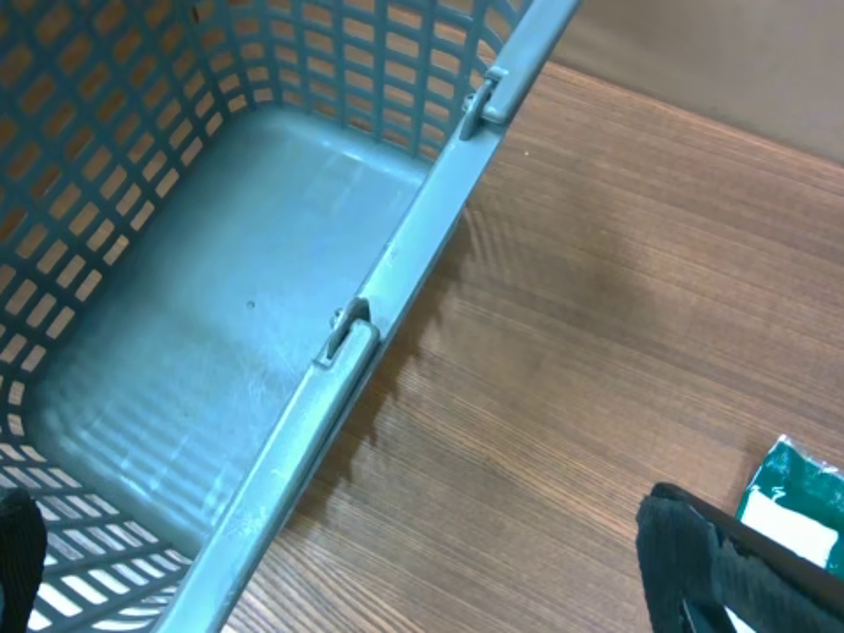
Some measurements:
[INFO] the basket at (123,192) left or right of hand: left
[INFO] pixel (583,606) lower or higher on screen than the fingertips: lower
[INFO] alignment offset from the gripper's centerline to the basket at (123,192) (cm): left 17.3, down 3.6
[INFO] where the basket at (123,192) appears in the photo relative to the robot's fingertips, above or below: above
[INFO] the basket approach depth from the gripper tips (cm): 37.4
